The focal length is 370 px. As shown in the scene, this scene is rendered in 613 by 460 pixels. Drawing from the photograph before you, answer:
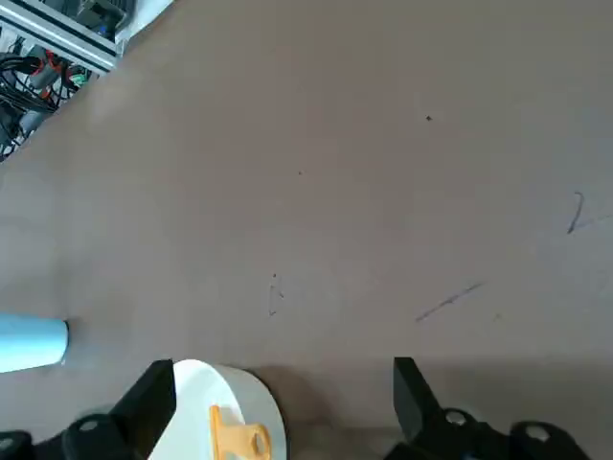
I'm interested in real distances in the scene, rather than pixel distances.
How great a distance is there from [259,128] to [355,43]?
0.108m

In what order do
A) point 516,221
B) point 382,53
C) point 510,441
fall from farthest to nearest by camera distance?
point 382,53 > point 516,221 > point 510,441

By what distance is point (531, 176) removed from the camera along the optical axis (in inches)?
7.45

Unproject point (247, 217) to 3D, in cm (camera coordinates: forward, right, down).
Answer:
(31.9, -5.2, -1.3)

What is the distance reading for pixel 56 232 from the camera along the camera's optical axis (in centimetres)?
59.7

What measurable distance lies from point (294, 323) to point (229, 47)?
294mm

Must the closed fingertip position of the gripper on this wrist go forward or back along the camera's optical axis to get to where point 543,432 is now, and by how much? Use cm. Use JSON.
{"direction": "back", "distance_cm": 6.8}

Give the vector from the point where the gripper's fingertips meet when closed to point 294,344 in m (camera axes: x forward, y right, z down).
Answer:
(0.108, -0.001, 0.026)

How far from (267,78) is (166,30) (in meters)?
0.248

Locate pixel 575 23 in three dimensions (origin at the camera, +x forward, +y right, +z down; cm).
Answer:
(19.0, 13.7, -10.7)

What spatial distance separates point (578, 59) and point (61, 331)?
60.0cm

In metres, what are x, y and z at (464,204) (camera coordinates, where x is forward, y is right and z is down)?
(0.208, 0.088, -0.015)

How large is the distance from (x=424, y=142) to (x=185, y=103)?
0.298m

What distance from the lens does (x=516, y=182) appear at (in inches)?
7.59

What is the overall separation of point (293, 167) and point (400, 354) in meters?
0.161

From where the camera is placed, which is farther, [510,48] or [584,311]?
[510,48]

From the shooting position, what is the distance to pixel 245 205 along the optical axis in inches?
12.74

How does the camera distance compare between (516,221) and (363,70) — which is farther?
(363,70)

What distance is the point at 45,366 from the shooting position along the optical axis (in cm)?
53.0

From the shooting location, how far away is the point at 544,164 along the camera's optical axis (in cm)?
18.7

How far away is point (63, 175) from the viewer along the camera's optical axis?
627 mm

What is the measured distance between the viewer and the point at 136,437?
0.108 meters

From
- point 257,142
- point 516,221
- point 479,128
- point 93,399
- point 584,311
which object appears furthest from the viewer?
point 93,399

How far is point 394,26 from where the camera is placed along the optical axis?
26.0 centimetres

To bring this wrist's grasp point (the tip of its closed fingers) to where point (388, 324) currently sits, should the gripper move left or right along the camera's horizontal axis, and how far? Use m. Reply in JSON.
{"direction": "right", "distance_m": 0.057}

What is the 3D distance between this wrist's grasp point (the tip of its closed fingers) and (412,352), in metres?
0.089

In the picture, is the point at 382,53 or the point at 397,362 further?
the point at 382,53
